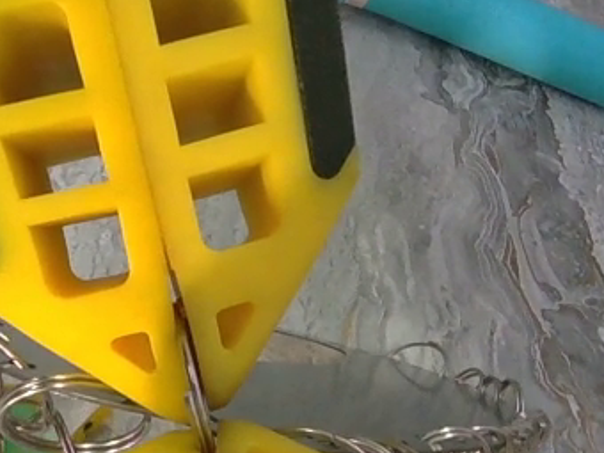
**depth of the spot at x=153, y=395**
3.4 in

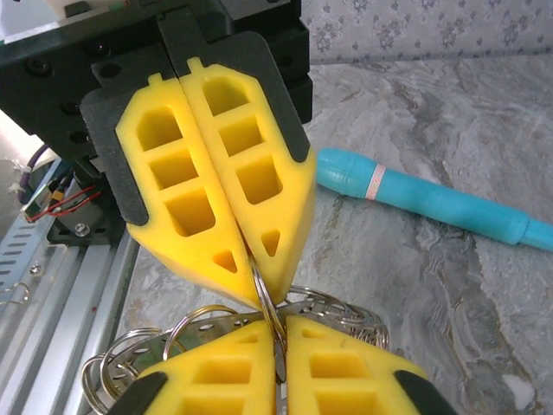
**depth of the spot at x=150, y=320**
10.7 in

